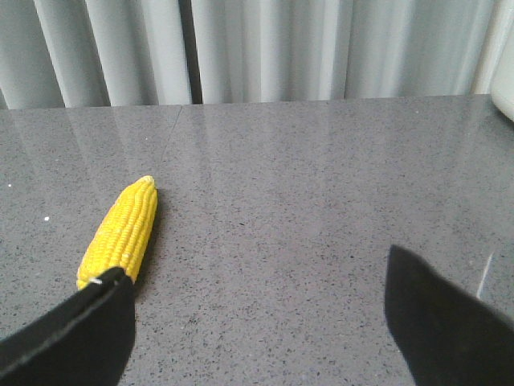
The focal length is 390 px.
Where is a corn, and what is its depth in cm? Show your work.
Pixel: (118, 244)
Edges: (100, 227), (146, 244)
Size in the image = √((146 − 100)² + (244 − 227)²) = 49 px
True size ≈ 4.6 cm
Depth = focal length × true size ÷ size in the image = 390 × 4.6 ÷ 49 = 36.6 cm
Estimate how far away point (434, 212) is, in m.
0.454
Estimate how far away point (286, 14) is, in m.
0.675
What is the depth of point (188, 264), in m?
0.397
